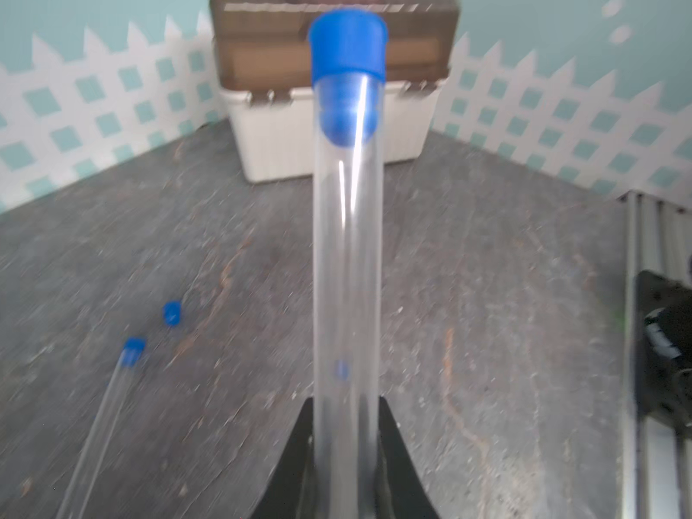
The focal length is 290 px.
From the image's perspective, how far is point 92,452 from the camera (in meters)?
0.227

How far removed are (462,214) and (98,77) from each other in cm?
58.3

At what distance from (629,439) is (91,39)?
770 mm

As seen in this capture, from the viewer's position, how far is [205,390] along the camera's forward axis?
0.856 feet

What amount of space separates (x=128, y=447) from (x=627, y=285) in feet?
1.863

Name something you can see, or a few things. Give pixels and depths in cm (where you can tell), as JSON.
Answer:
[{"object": "clear test tube", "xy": [348, 270]}, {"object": "blue stopper", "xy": [348, 49], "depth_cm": 6.1}]

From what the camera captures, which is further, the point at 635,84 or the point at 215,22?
the point at 635,84

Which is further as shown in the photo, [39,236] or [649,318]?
[39,236]

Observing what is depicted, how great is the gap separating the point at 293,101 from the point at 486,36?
403 millimetres

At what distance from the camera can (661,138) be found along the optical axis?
0.464 metres

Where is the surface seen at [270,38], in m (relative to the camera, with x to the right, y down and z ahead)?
(-0.087, -0.239, 0.327)

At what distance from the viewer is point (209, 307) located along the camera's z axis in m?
0.313

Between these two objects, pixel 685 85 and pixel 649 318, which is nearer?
pixel 649 318

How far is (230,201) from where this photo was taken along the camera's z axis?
423mm

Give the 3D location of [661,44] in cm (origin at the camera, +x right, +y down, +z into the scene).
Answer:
(45.2, -28.9, 40.9)

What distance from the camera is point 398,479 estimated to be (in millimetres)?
66

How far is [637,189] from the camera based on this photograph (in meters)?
0.517

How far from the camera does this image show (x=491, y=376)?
0.290 meters
